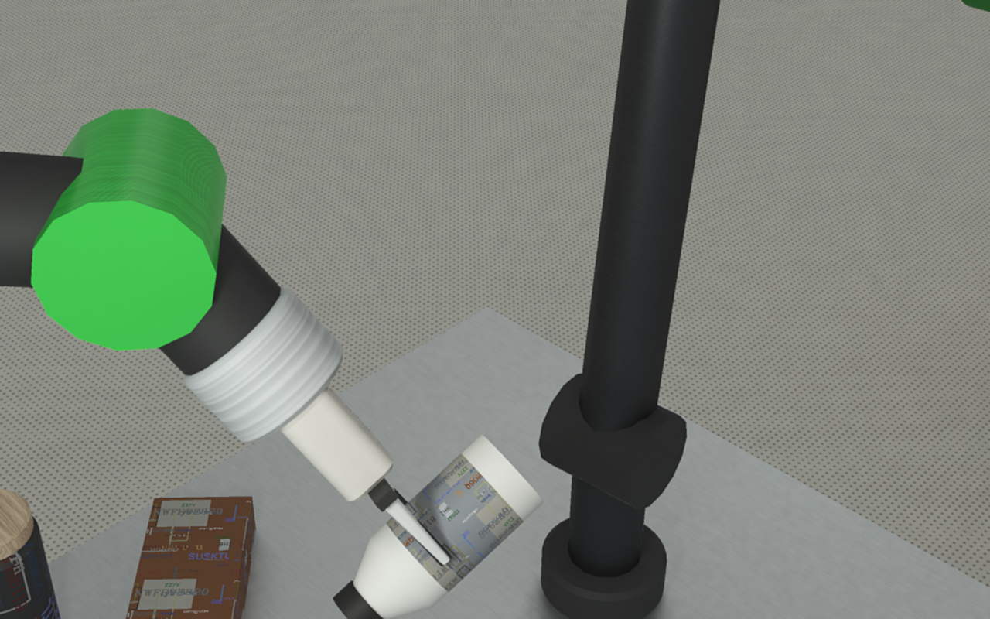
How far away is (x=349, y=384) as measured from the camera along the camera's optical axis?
2.723 m

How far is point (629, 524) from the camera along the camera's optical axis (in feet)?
3.348

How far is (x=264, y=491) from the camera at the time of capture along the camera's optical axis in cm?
116.9

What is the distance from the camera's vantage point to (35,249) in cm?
63.6

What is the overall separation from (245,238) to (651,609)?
222.7cm

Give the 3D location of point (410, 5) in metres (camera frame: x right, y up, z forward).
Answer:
(-0.253, 0.908, 4.226)

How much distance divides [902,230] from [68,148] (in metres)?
2.752

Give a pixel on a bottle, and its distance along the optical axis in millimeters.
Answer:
(456,520), 732 millimeters

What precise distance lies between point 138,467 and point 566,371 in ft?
4.652

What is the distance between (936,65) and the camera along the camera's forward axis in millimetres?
3922

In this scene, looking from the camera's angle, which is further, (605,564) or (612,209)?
(605,564)

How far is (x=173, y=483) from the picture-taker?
2.486 metres

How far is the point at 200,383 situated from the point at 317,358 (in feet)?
0.188

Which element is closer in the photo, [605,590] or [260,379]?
[260,379]

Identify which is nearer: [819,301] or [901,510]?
[901,510]

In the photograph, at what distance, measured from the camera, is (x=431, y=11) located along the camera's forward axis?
4186 millimetres

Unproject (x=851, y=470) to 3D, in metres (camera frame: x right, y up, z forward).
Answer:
(0.638, -0.288, 2.534)

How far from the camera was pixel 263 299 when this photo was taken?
686 millimetres
